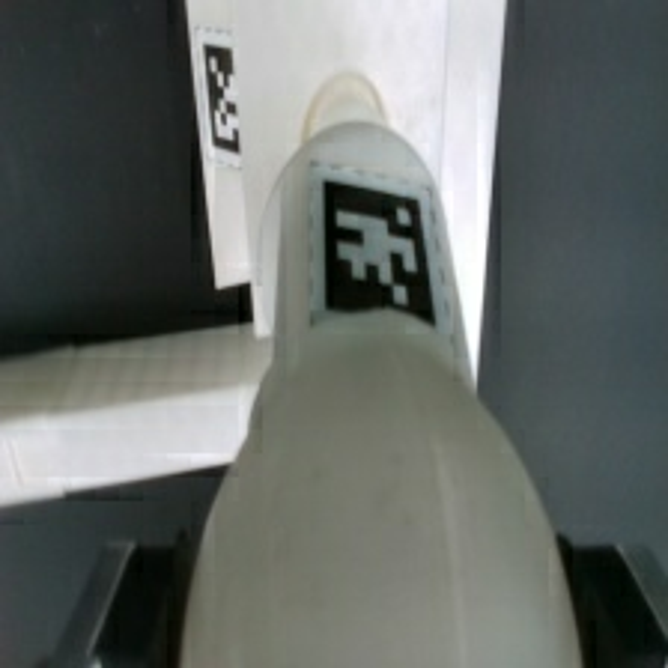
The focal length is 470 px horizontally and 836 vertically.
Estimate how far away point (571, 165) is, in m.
0.21
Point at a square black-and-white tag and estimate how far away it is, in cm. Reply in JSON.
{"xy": [213, 55], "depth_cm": 16.5}
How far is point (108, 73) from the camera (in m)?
0.18
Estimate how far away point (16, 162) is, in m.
0.18
